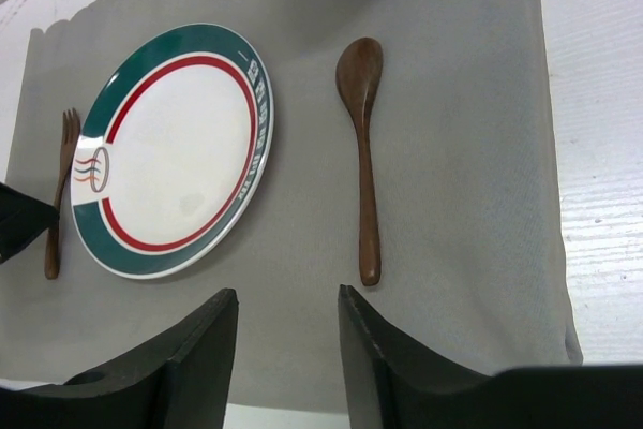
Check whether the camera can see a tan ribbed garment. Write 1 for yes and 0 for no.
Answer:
0
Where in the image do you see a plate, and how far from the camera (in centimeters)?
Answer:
[173, 148], 33.2 cm
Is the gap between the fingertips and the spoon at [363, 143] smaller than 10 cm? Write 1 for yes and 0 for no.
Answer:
0
